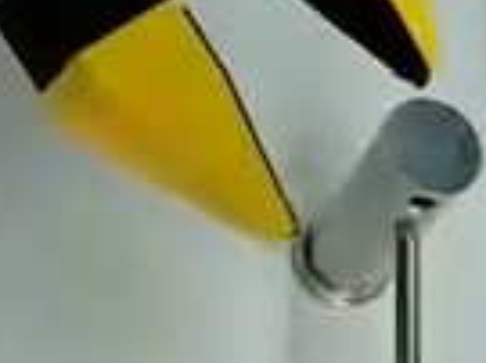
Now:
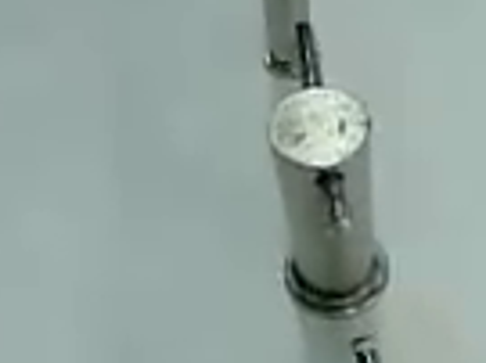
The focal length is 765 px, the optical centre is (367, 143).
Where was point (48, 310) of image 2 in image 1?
[278, 126]
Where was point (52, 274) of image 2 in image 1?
[281, 92]
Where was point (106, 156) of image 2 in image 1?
out of view
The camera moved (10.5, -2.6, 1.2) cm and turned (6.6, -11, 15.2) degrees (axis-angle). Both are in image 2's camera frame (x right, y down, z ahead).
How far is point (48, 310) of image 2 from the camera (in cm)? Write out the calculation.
Match in image 1: (278, 126)
Lens distortion: too large to triangulate
Depth by eye ≈ 19.2 cm
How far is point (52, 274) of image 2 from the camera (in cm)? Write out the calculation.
Match in image 1: (281, 92)
Lens distortion: too large to triangulate
Depth by eye ≈ 19.9 cm
